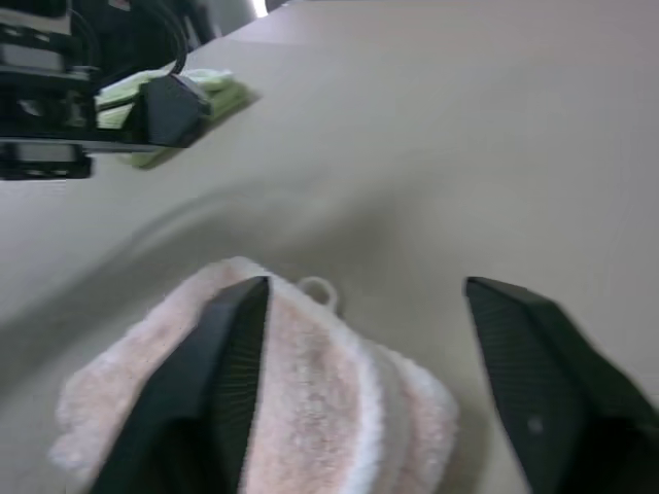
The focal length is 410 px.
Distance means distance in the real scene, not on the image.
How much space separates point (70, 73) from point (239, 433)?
0.185m

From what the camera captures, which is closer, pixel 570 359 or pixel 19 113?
pixel 570 359

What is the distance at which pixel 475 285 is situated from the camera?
0.102 m

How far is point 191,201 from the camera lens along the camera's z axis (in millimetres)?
353

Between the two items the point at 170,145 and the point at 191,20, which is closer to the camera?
the point at 170,145

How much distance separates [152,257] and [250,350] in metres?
0.255

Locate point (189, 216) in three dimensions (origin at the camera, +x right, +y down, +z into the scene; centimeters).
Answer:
(-11.1, -2.5, 33.6)

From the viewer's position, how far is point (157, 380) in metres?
0.064

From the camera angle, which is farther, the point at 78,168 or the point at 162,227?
the point at 162,227

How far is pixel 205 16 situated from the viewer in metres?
0.857

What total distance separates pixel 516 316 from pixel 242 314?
5.3 cm

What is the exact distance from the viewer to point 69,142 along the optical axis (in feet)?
0.593

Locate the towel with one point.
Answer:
(310, 413)

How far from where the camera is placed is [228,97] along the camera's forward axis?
1.531 ft

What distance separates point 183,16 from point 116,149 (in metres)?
0.752

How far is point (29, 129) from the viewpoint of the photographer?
16.9 cm

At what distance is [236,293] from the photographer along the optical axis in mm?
86

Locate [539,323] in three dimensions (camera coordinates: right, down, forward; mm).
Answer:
(39, 14, 73)
